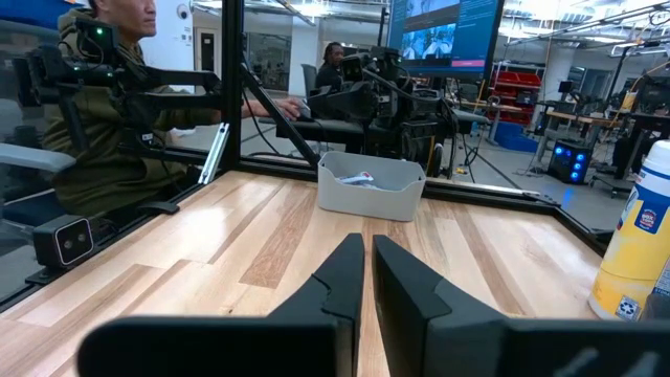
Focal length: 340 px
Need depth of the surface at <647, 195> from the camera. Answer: Close to 13.9 inches.
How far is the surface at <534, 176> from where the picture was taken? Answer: Estimated at 153.0 inches.
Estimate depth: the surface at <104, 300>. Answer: Estimated at 13.4 inches.
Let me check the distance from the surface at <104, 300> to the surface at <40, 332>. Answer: It comes to 2.1 inches.
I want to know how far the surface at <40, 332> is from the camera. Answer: 11.6 inches.
